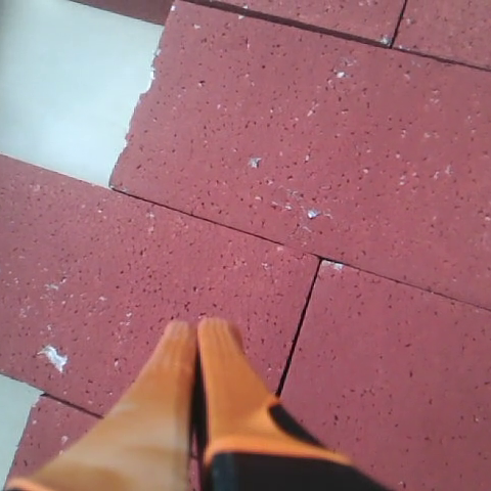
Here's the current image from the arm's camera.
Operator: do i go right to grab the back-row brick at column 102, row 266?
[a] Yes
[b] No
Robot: [b]
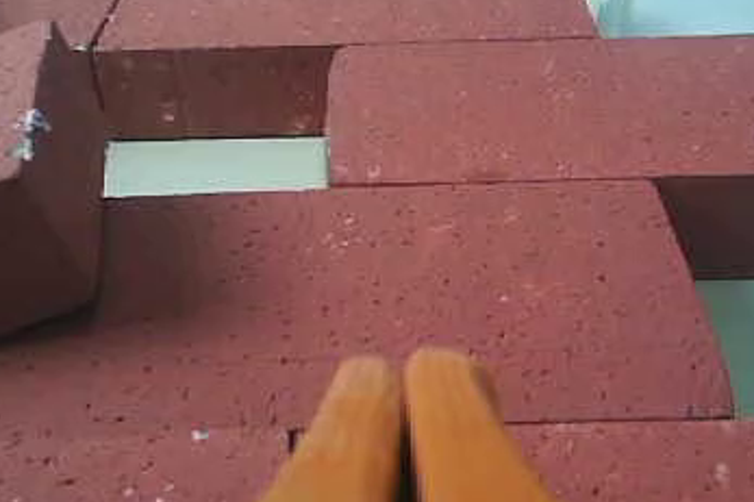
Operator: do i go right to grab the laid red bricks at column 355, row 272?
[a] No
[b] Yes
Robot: [a]
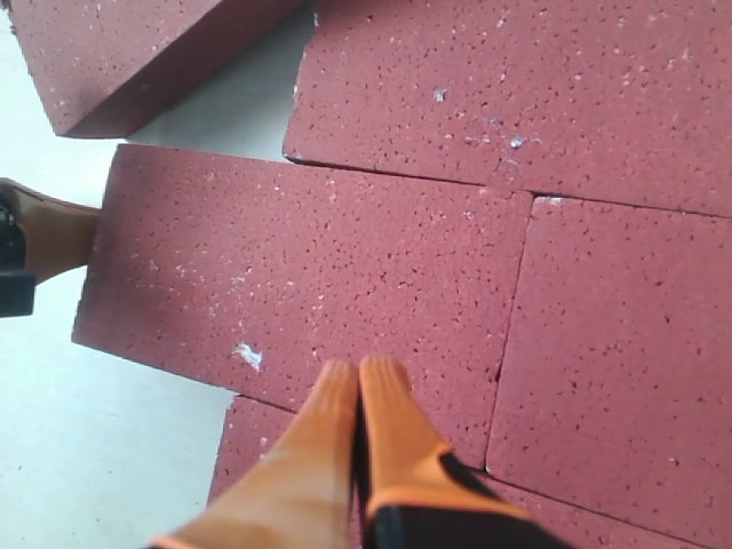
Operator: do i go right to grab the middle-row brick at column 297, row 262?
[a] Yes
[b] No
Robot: [b]
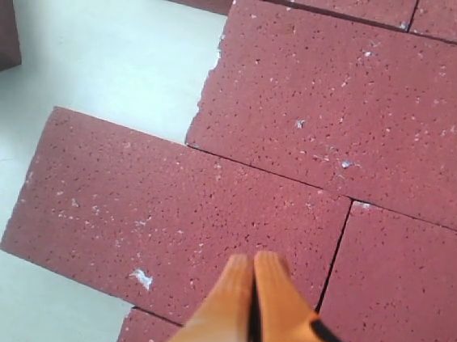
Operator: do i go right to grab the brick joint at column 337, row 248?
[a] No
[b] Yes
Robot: [b]
